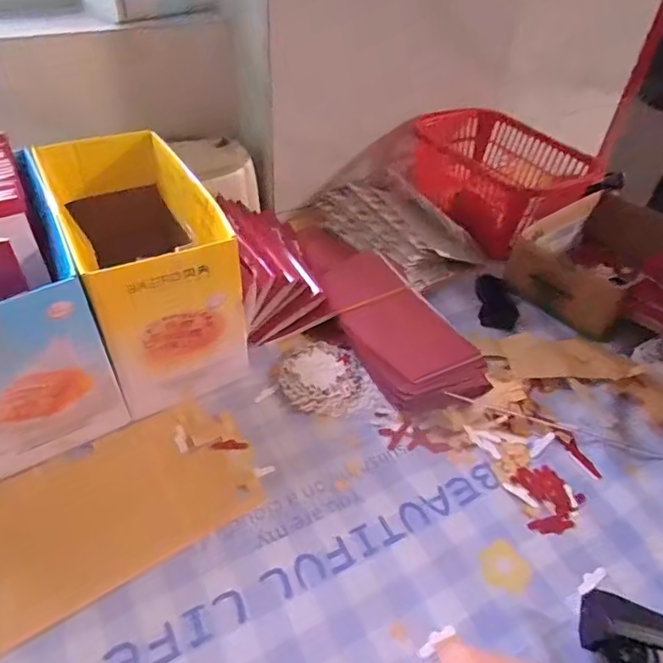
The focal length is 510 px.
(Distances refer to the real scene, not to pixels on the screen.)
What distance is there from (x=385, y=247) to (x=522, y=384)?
0.230 metres

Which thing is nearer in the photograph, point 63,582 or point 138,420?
point 63,582

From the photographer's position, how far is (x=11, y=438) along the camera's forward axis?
0.374 m

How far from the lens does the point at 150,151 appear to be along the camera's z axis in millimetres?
507

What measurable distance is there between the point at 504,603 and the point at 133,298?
330 mm

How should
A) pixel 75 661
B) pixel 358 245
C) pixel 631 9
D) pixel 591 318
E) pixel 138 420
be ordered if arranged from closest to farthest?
pixel 75 661
pixel 138 420
pixel 591 318
pixel 358 245
pixel 631 9

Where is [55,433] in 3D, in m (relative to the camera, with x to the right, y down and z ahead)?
(-0.213, 0.079, 0.393)

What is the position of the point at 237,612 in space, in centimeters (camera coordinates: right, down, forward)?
(-6.2, 18.4, 34.1)

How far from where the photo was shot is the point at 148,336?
0.388 meters

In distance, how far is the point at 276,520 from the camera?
0.387 meters

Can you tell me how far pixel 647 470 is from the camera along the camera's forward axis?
16.87 inches

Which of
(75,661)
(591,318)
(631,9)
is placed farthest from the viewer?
(631,9)

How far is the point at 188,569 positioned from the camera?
1.175 feet

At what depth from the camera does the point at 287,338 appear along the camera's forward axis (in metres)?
0.514

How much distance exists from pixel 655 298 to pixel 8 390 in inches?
21.70

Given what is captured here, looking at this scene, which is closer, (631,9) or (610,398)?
(610,398)

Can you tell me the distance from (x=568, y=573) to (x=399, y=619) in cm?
12.6

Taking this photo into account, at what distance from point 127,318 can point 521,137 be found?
0.572m

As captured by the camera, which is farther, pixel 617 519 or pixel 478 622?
pixel 617 519

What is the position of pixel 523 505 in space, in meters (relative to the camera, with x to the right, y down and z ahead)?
(0.150, 0.136, 0.409)

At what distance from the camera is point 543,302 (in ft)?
1.900

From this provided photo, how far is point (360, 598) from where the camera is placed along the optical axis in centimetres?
35.2

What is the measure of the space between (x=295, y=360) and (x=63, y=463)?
214mm
